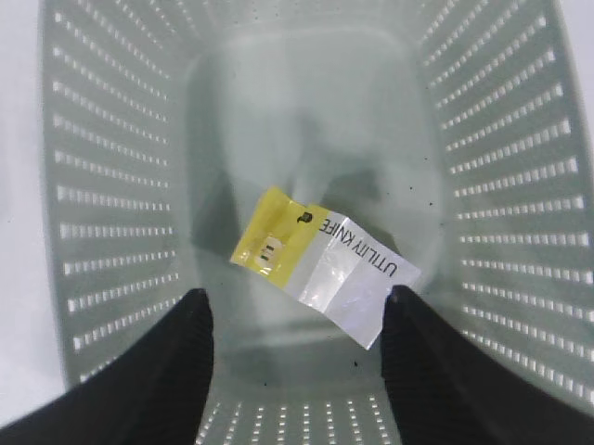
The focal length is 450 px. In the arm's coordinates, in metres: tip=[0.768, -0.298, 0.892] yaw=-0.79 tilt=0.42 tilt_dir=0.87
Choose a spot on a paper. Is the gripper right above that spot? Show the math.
Paper: at (324, 264)
Going straight down, the gripper lands at: (298, 265)
Gap right in the picture ≈ 0.011 m
Gap up in the picture ≈ 0.001 m
Picture right, in the arm's axes = (cos(yaw), sin(yaw)) = (cos(-0.79), sin(-0.79)) = (0.704, -0.710)
Picture up, in the arm's axes = (-sin(yaw), cos(yaw)) = (0.710, 0.704)
Move = gap right · picture right + gap up · picture up = 0.011 · (0.704, -0.710) + 0.001 · (0.710, 0.704) = (0.008, -0.007) m
New position = tip + move = (0.768, -0.298) + (0.008, -0.007) = (0.776, -0.305) m
Length of the move = √(0.008² + (-0.007)²) = 0.011 m
Lined up (within 0.02 m)? 0.011 < 0.02, so yes
